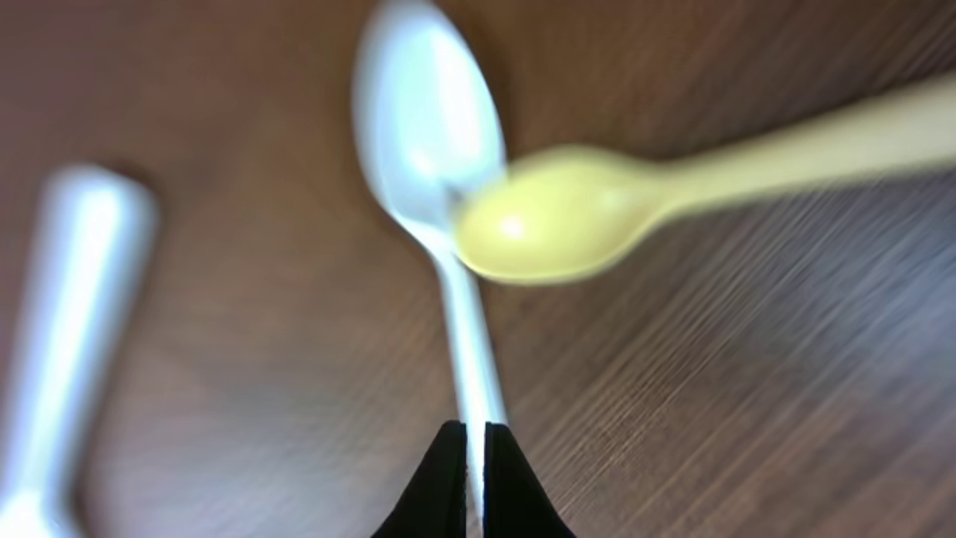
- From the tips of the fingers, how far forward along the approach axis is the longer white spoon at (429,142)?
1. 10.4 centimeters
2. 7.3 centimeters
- 2
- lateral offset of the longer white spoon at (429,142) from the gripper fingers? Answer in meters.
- left: 0.013 meters
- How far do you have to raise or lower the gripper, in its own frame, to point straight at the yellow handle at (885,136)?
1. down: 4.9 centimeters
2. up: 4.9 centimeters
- 2
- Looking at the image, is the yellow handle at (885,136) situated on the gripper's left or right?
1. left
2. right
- 2
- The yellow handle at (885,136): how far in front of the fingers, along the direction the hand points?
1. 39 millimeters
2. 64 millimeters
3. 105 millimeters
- 2
